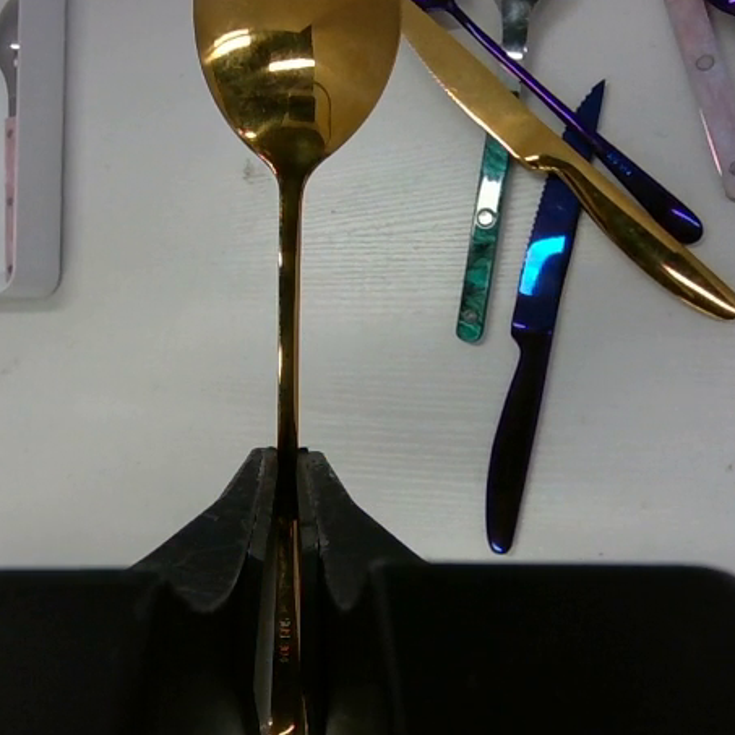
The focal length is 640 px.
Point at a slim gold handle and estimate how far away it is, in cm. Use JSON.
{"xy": [669, 263], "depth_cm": 26.1}
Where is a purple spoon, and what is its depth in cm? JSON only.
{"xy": [657, 200], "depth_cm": 26.3}
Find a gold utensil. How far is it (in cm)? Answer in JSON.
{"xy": [474, 86], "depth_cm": 28.9}
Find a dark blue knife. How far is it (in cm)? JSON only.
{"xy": [545, 263], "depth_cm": 28.6}
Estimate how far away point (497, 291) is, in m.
0.299
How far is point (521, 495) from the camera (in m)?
0.292
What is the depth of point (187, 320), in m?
0.383
